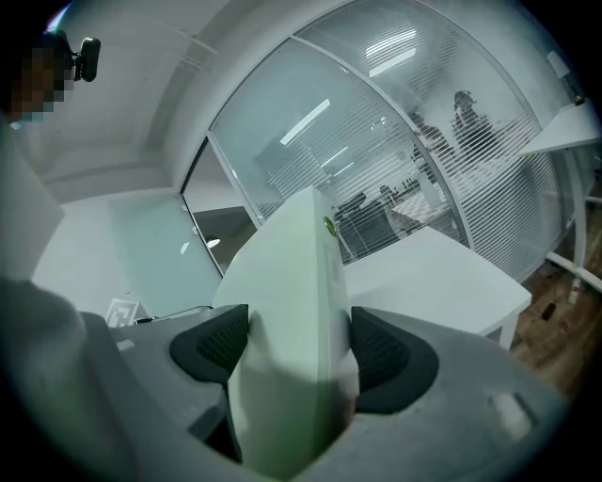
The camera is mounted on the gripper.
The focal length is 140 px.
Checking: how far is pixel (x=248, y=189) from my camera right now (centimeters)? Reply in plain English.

The camera sees pixel (x=248, y=189) at a depth of 93.9 centimeters.

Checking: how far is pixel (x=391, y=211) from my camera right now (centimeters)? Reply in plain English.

The camera sees pixel (x=391, y=211) at a depth of 62.4 centimeters.

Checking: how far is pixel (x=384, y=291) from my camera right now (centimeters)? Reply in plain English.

The camera sees pixel (x=384, y=291) at a depth of 39.6 centimeters.

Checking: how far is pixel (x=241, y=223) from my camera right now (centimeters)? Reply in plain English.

The camera sees pixel (x=241, y=223) at a depth of 325.2 centimeters.

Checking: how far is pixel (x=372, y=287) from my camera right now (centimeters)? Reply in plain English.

The camera sees pixel (x=372, y=287) at a depth of 45.1 centimeters.

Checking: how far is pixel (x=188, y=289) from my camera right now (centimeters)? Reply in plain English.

The camera sees pixel (x=188, y=289) at a depth of 109.9 centimeters.

